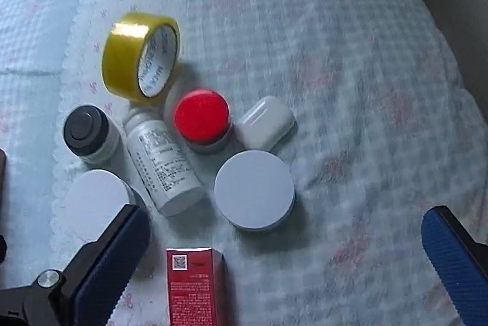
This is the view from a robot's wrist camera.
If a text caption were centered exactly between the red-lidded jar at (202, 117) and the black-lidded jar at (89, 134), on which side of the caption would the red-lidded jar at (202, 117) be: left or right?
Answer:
right
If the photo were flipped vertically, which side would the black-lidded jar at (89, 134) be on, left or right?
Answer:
left
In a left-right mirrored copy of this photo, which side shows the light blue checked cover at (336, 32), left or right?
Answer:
left
